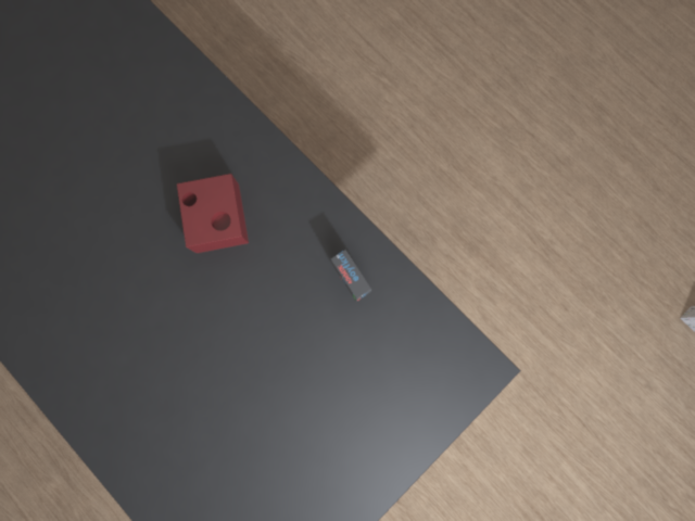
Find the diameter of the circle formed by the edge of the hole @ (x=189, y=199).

2.7 cm

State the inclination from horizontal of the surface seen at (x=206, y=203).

0 degrees

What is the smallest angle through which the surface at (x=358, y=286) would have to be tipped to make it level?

0 degrees

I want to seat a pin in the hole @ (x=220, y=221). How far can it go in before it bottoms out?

1.6 cm

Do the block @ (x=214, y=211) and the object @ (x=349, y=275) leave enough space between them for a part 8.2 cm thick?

Yes

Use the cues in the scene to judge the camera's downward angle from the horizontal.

81 degrees

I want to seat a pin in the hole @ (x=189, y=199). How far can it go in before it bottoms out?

3.5 cm

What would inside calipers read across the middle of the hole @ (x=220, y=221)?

3.6 cm

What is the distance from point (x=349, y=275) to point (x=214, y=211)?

27.0 cm

